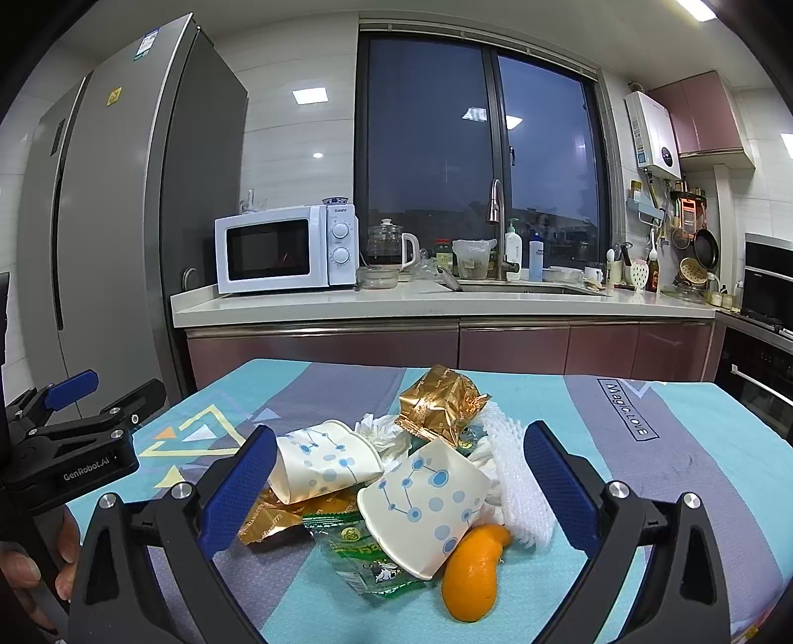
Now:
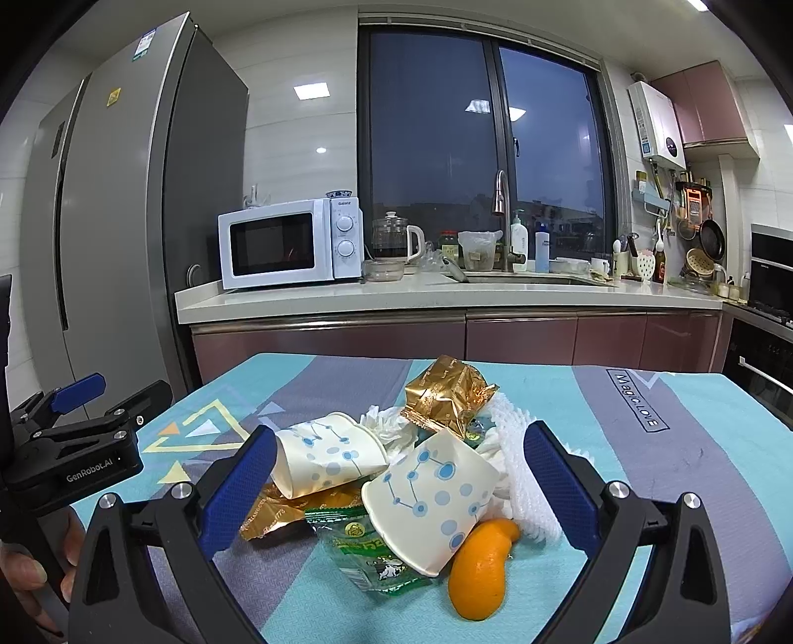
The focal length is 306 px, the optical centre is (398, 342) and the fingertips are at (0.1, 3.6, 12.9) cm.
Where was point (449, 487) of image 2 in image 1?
[443, 494]
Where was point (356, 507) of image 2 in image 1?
[351, 513]
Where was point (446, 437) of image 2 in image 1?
[439, 446]
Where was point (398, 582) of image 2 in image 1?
[393, 585]
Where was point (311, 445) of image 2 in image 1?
[308, 452]
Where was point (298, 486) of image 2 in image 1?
[295, 492]
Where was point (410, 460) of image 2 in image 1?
[404, 468]
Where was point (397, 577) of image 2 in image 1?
[393, 580]
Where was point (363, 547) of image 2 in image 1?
[359, 551]
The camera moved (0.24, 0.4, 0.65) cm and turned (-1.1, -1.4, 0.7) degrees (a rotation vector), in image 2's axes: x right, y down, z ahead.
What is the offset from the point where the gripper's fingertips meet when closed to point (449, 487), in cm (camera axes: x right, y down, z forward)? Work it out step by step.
Match in image 1: (443, 494)
Lens distortion: too large to triangulate
Estimated depth ≈ 15.8 cm
Right of the camera ≈ 2.9 cm
Down from the camera ≈ 8.3 cm
From the fingertips = (right, down, depth) − fingertips = (2.9, 8.3, 15.8) − (0.1, 3.6, 12.9) = (2.8, 4.7, 2.9) cm
If I closed now, would that point be between the fingertips? no
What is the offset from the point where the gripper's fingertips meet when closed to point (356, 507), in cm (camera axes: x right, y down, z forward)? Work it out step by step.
Match in image 1: (351, 513)
Lens distortion: too large to triangulate
Estimated depth ≈ 19.3 cm
Right of the camera ≈ -3.0 cm
Down from the camera ≈ 11.7 cm
From the fingertips = (right, down, depth) − fingertips = (-3.0, 11.7, 19.3) − (0.1, 3.6, 12.9) = (-3.1, 8.1, 6.4) cm
If I closed now, would that point be between the fingertips? no
